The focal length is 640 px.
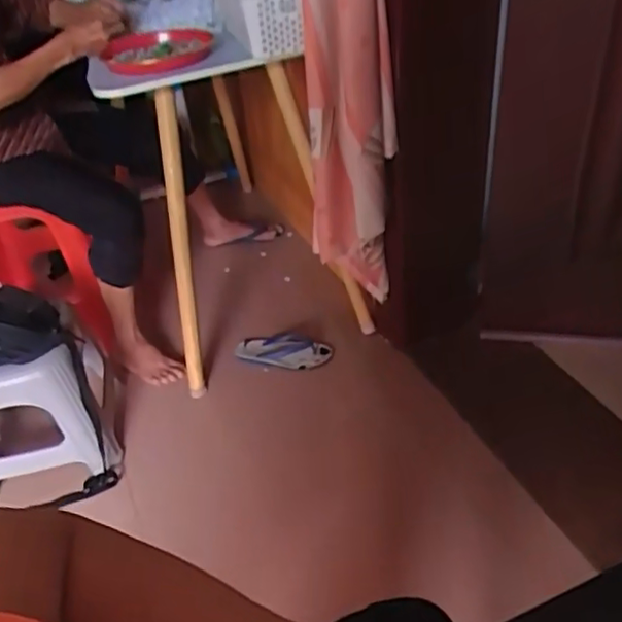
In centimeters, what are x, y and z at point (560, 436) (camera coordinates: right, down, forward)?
(63.3, 31.7, 162.6)

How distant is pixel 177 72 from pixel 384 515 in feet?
3.388

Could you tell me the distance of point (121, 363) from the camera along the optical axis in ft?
5.139

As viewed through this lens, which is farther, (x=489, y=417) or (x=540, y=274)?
(x=489, y=417)

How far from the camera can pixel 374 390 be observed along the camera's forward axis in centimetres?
160.4

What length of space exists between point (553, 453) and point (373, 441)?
48.5cm

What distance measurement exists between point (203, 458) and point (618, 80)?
46.32 inches

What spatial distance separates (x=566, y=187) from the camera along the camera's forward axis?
135.3 cm

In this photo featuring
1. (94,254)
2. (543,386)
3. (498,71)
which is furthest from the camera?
(543,386)

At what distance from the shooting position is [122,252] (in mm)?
1346

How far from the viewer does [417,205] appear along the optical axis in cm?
133.8

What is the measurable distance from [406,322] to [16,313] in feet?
2.878

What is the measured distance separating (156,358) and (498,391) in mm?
860

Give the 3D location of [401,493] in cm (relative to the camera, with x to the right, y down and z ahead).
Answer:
(20.7, 42.0, 147.5)

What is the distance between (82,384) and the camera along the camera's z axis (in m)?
1.286

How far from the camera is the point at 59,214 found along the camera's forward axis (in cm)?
133.6

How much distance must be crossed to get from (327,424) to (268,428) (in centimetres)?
14.5

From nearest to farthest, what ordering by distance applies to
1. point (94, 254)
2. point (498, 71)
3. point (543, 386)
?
point (498, 71)
point (94, 254)
point (543, 386)

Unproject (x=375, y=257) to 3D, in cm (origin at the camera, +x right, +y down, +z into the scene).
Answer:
(14.0, -11.6, 140.0)

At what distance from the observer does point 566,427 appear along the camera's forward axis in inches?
63.69

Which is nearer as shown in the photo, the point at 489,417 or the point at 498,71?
the point at 498,71

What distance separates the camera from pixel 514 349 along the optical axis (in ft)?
5.222

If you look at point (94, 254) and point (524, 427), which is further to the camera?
point (524, 427)
